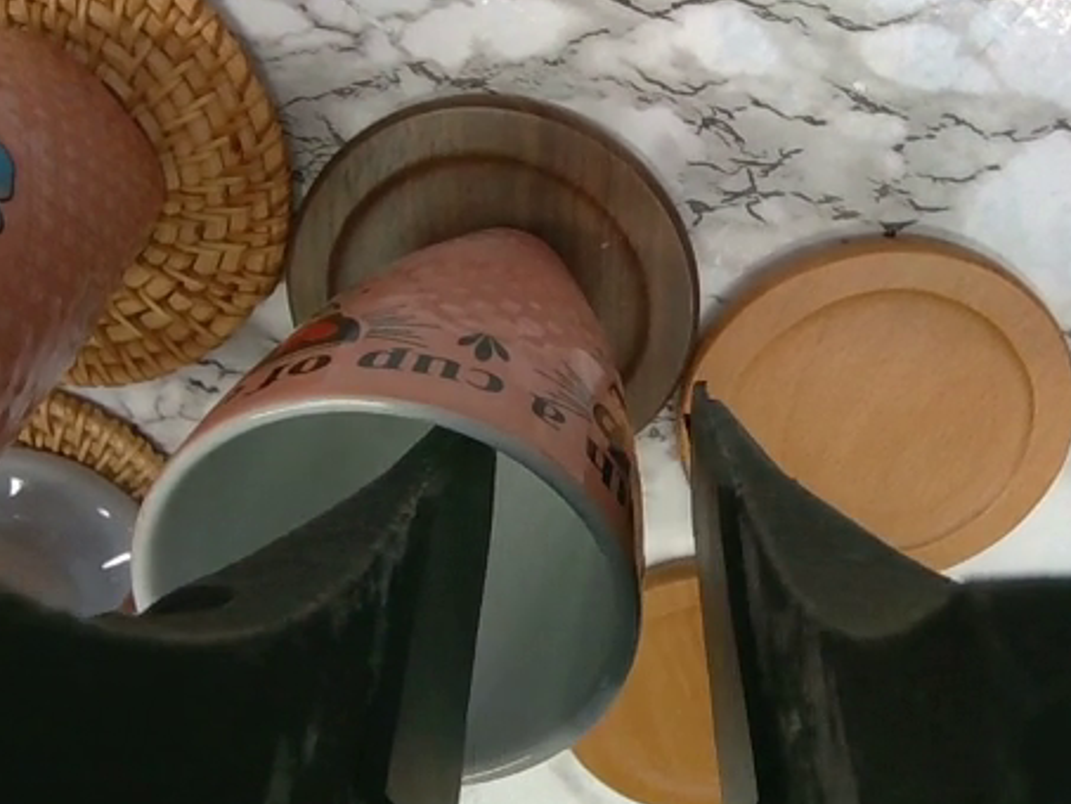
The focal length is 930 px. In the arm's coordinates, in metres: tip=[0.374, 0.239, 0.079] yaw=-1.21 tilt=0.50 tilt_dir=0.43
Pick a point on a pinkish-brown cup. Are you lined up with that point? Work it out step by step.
Pinkish-brown cup: pixel (462, 365)
Where the gripper would land: (592, 418)
Offset right in the image ~ -0.015 m
Offset up in the image ~ 0.020 m
Image right, in the arm's axes = (cos(yaw), sin(yaw)) = (cos(-1.21), sin(-1.21)) = (0.353, -0.936)
Image up, in the arm's axes = (-sin(yaw), cos(yaw)) = (0.936, 0.353)
Move = offset right * image right + offset up * image up = -0.015 * (0.353, -0.936) + 0.020 * (0.936, 0.353) = (0.013, 0.021) m
New position = tip + move = (0.374, 0.239) + (0.013, 0.021) = (0.387, 0.260) m
Distance to move = sqrt(0.013**2 + 0.021**2) = 0.025 m
Lined up (within 0.02 m)? 0.025 >= 0.02, so no
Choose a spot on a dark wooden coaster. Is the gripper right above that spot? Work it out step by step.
Dark wooden coaster: pixel (556, 176)
Where the gripper would land: (592, 418)
Offset right in the image ~ -0.011 m
Offset up in the image ~ 0.025 m
Image right, in the arm's axes = (cos(yaw), sin(yaw)) = (cos(-1.21), sin(-1.21)) = (0.353, -0.936)
Image up, in the arm's axes = (-sin(yaw), cos(yaw)) = (0.936, 0.353)
Move = offset right * image right + offset up * image up = -0.011 * (0.353, -0.936) + 0.025 * (0.936, 0.353) = (0.020, 0.019) m
New position = tip + move = (0.374, 0.239) + (0.020, 0.019) = (0.394, 0.258) m
Distance to move = sqrt(0.020**2 + 0.019**2) = 0.028 m
Lined up (within 0.02 m)? 0.028 >= 0.02, so no
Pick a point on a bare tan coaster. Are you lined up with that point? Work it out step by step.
Bare tan coaster: pixel (885, 396)
Where the gripper would land: (592, 418)
Offset right in the image ~ 0.062 m
Offset up in the image ~ -0.026 m, after correcting for the viewing angle (in raw pixels, the point is above the landing spot)
Image right, in the arm's axes = (cos(yaw), sin(yaw)) = (cos(-1.21), sin(-1.21)) = (0.353, -0.936)
Image up, in the arm's axes = (-sin(yaw), cos(yaw)) = (0.936, 0.353)
Move = offset right * image right + offset up * image up = 0.062 * (0.353, -0.936) + (-0.026) * (0.936, 0.353) = (-0.002, -0.067) m
New position = tip + move = (0.374, 0.239) + (-0.002, -0.067) = (0.372, 0.172) m
Distance to move = sqrt((-0.002)**2 + (-0.067)**2) = 0.067 m
Lined up (within 0.02 m)? 0.067 >= 0.02, so no
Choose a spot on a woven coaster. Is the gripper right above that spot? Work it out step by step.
Woven coaster: pixel (83, 31)
Where the gripper would land: (592, 418)
Offset right in the image ~ -0.103 m
Offset up in the image ~ 0.055 m
Image right, in the arm's axes = (cos(yaw), sin(yaw)) = (cos(-1.21), sin(-1.21)) = (0.353, -0.936)
Image up, in the arm's axes = (-sin(yaw), cos(yaw)) = (0.936, 0.353)
Move = offset right * image right + offset up * image up = -0.103 * (0.353, -0.936) + 0.055 * (0.936, 0.353) = (0.015, 0.116) m
New position = tip + move = (0.374, 0.239) + (0.015, 0.116) = (0.389, 0.355) m
Distance to move = sqrt(0.015**2 + 0.116**2) = 0.117 m
Lined up (within 0.02 m)? 0.117 >= 0.02, so no
